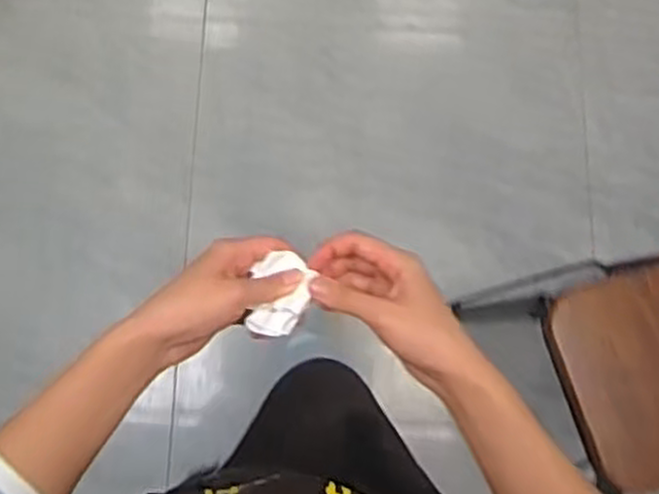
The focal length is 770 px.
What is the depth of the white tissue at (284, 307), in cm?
52.4
